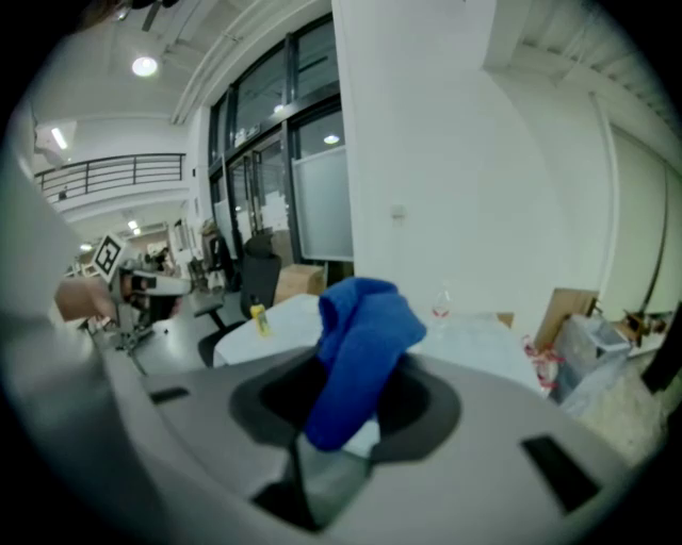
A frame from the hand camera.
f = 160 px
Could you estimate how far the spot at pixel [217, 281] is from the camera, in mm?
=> 3055 millimetres
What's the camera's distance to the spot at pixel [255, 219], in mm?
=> 2378 millimetres
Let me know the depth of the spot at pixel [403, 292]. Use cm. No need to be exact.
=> 129 centimetres
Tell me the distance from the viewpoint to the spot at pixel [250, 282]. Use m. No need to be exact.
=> 1.15 metres
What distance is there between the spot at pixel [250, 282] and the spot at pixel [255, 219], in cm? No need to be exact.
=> 169 centimetres
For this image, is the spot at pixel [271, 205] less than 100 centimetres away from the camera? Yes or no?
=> No
